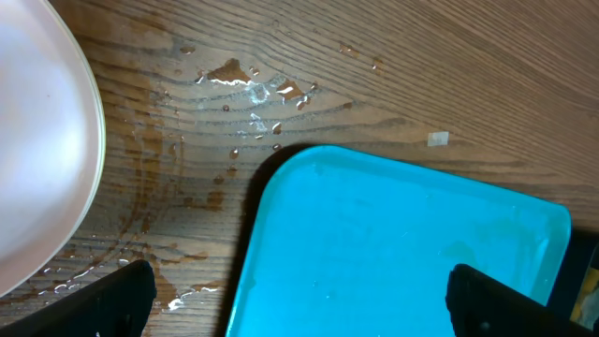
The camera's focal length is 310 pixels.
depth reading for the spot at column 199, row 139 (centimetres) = 19
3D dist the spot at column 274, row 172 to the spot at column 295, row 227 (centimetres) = 5
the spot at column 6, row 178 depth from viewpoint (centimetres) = 15
